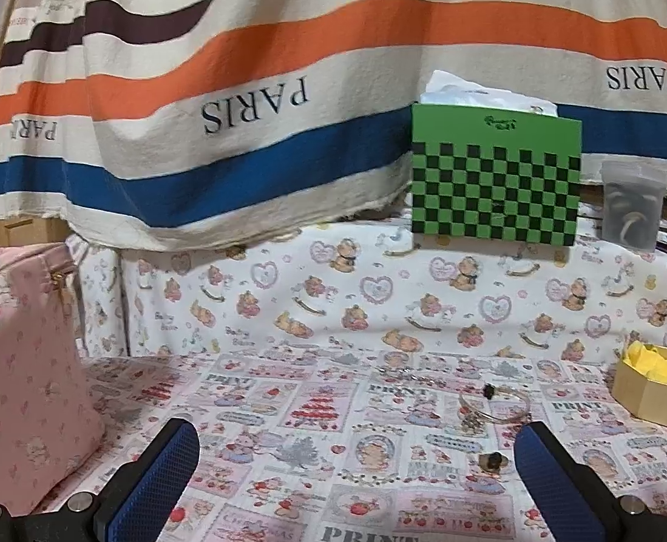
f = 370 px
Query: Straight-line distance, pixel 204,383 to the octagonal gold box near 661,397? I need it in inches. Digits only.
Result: 17.7
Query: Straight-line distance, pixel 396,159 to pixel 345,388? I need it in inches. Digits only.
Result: 10.6
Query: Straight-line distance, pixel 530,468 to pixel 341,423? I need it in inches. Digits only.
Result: 8.1
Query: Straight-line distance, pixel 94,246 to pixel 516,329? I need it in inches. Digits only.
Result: 22.8
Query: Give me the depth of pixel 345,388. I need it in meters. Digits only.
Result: 0.324
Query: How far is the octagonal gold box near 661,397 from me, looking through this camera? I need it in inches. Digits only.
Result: 8.7
